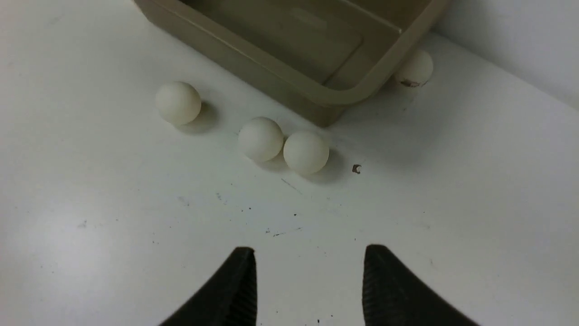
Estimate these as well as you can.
Camera distance of the spot at x=247, y=209, in mm?
356

For this image, determine the depth of the spot at x=341, y=51. Answer in mm.
441

Is the spot at x=279, y=175 out past 300 mm from the camera?
yes

Camera-to-spot at x=85, y=24 range, in mm?
440

Not the pixel distance, the real one: how far is the spot at x=341, y=51 from the spot at x=198, y=48, in mm?
150

I want to know how far the spot at x=89, y=133 is from the camera. Answer in mm.
379

Camera-to-spot at x=438, y=183 range, in mm?
381

